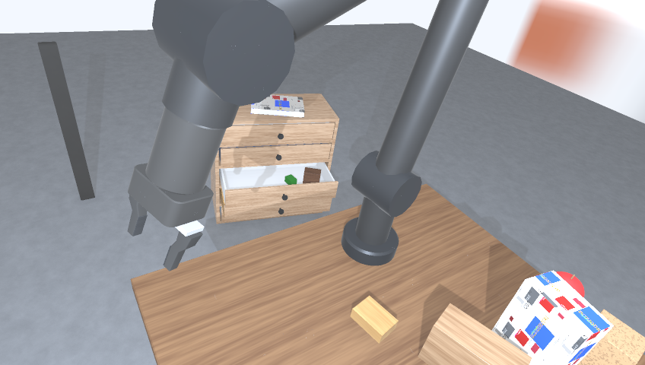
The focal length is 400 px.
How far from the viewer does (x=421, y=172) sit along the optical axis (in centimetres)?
270.5

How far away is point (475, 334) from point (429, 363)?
90 mm

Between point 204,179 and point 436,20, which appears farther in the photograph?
point 436,20

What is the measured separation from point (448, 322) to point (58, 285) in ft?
5.400

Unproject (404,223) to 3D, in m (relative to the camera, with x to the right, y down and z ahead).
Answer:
(0.179, 0.091, 0.869)

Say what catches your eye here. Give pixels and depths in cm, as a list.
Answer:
- box (551, 322): 52.2 cm
- block (373, 318): 62.9 cm

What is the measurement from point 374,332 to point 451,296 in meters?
0.186

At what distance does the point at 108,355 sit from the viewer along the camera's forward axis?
141.3 cm

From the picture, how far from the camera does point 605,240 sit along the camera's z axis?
2.373 meters

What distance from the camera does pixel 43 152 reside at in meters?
2.307

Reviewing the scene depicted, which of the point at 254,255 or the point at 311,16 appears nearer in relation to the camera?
the point at 311,16

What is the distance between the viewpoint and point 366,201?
2.332 feet

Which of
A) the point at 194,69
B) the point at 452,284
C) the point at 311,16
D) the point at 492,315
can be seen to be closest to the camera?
the point at 194,69

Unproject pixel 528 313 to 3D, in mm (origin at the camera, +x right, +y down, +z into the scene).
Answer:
(289, 184, 555)

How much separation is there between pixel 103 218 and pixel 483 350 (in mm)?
1913

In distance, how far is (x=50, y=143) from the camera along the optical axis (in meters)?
2.389

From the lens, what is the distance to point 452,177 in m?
2.712

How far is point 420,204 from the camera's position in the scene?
0.934 m
